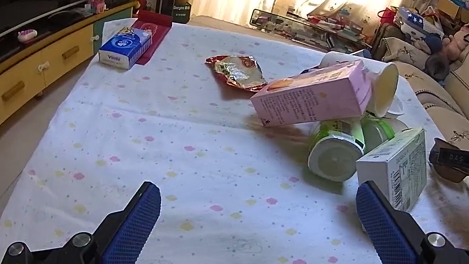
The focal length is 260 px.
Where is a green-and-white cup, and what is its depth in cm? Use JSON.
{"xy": [336, 151], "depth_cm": 23.5}
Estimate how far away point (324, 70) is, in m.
0.265
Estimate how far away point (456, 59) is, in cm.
186.6
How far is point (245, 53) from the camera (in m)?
0.438
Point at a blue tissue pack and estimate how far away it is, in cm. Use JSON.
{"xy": [125, 46], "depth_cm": 32.5}
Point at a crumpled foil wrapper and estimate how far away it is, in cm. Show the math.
Pixel: (237, 71)
Edge pixels: (205, 60), (265, 79)
Apparent span = sqrt((265 - 205)**2 + (79 - 60)**2) = 63 px
Real span ~ 9.8 cm
Depth = focal length * real span / apparent span = 260 * 9.8 / 63 = 40.4 cm
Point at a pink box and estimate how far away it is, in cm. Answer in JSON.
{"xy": [313, 100], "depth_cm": 24.9}
